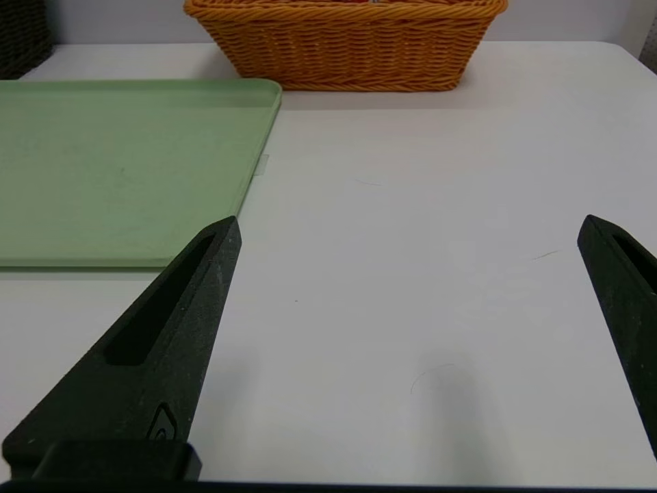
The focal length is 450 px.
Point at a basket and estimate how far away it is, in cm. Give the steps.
Location: (321, 45)
Edges: (219, 45), (477, 45)
Apparent size = 477 - 219 = 258 px
Real size ≈ 24.5 cm
Distance = focal length · real size / apparent size = 450 · 24.5 / 258 = 42.7 cm
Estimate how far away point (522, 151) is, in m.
0.364
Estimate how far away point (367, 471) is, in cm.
17.9
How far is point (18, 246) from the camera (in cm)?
28.1
